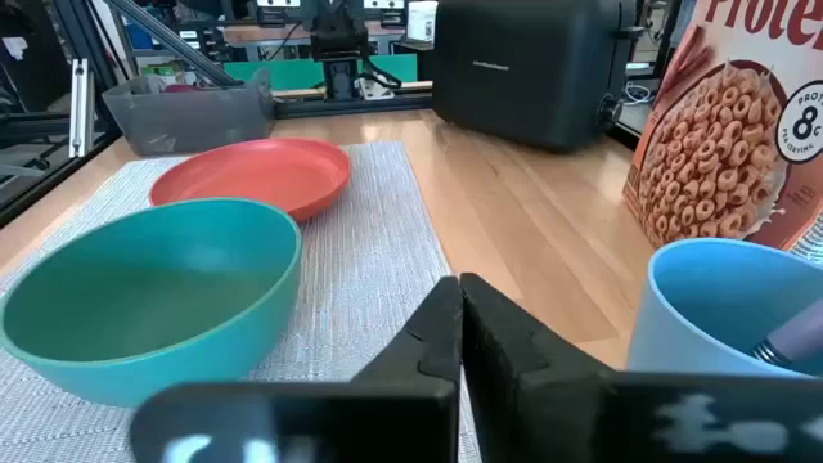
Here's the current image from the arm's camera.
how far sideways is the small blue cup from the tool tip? 13.8 centimetres right
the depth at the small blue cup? 19.2 centimetres
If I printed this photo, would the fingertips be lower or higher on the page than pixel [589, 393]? higher
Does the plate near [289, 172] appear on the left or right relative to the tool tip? left
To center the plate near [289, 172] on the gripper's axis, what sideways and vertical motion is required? 15.0 centimetres left and 5.0 centimetres down
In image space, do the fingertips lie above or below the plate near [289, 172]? below
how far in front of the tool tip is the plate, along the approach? 37.7 centimetres
